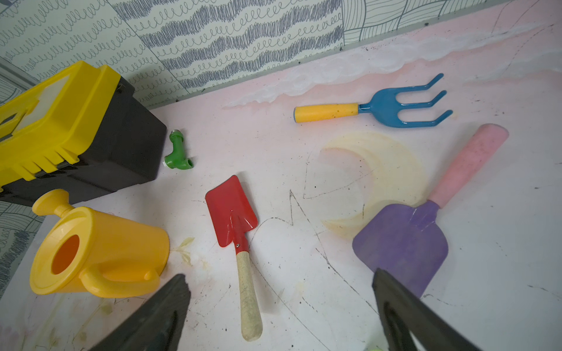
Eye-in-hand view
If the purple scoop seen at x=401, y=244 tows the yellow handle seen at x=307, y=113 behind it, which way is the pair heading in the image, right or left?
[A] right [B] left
A
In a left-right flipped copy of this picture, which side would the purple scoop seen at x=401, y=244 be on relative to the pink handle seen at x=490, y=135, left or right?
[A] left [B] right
B
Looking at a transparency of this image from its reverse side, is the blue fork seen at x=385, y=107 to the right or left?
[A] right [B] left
B
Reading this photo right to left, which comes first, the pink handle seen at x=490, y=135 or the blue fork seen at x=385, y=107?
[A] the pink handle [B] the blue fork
A
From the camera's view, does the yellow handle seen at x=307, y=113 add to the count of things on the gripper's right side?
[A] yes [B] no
A
